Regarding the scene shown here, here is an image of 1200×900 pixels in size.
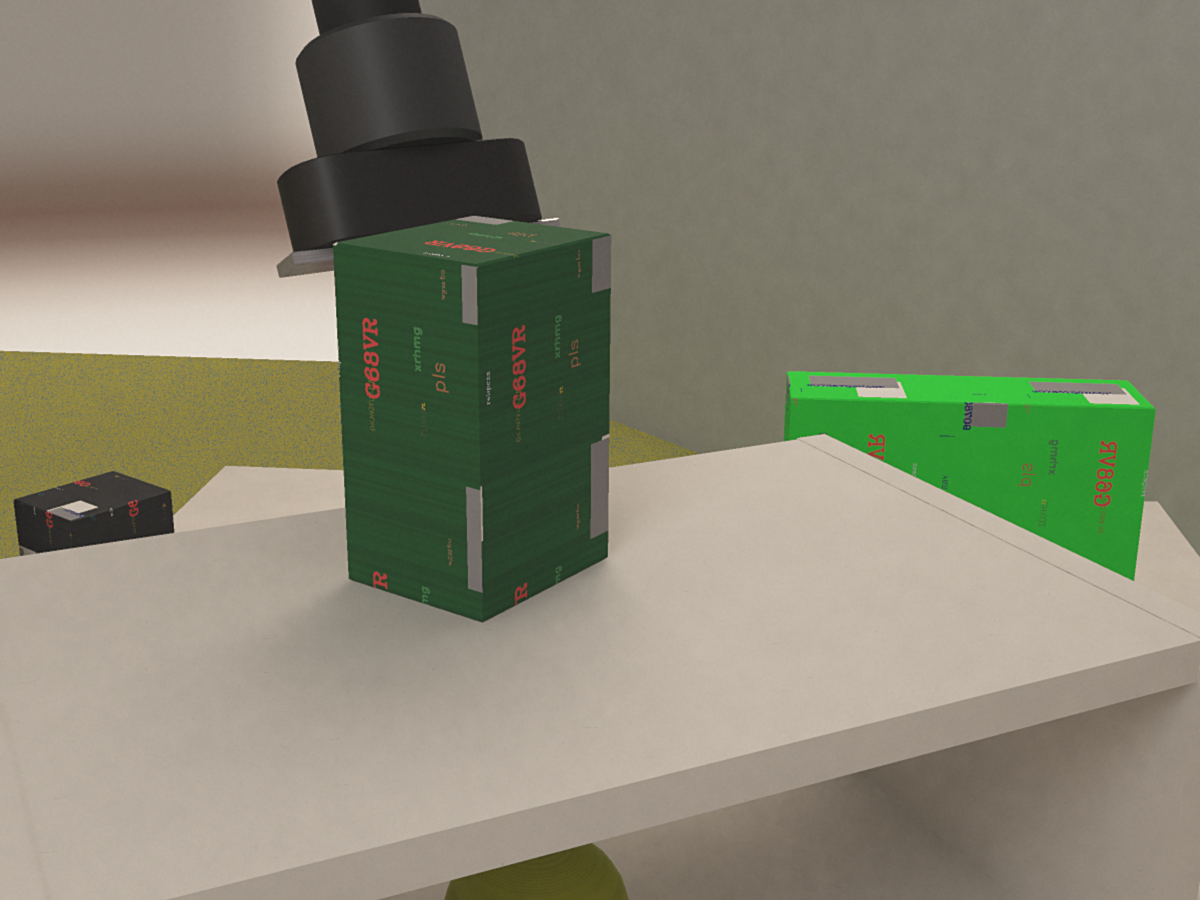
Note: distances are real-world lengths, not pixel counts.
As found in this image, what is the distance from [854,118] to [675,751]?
3702mm

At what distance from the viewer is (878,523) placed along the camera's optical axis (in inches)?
24.12

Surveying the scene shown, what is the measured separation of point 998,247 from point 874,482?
10.355 ft

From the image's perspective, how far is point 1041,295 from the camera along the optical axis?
358.5cm

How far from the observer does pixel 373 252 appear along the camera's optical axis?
1.651 feet

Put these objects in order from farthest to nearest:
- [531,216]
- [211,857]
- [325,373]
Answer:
1. [325,373]
2. [531,216]
3. [211,857]

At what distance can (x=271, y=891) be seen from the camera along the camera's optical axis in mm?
376

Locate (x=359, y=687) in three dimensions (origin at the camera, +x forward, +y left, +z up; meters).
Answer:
(0.471, 0.075, -0.074)

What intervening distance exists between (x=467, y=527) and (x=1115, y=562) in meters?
0.46

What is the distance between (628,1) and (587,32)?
0.752ft

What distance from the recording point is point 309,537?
593 mm

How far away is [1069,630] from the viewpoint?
51.5 centimetres

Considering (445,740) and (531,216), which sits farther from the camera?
(531,216)

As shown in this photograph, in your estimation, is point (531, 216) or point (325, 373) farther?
point (325, 373)

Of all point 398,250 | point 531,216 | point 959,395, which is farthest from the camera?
point 959,395

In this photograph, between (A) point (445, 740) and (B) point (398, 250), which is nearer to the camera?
(A) point (445, 740)

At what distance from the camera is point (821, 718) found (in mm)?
454

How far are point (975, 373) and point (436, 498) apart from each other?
3.43m

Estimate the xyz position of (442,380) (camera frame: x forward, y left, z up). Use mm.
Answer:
(499, 52, 23)

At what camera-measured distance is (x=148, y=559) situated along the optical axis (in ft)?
1.87

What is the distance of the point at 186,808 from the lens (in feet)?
1.32

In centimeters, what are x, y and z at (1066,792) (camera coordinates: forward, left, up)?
(58.1, -18.0, -13.2)

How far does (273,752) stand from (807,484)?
300 millimetres
